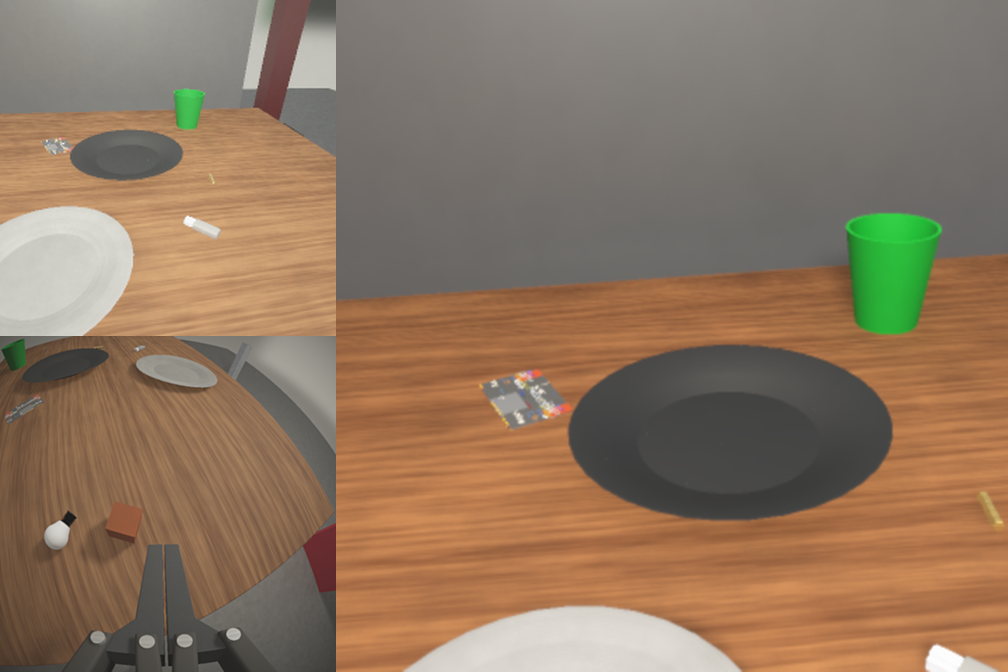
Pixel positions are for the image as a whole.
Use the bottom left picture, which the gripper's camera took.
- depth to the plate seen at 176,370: 14.7 in.
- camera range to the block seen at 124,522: 6.4 in.
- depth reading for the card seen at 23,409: 9.3 in.
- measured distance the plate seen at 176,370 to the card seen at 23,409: 14.7 in.
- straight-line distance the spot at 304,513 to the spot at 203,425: 9.6 in.
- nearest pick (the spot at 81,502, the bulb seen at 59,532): The bulb seen at 59,532.
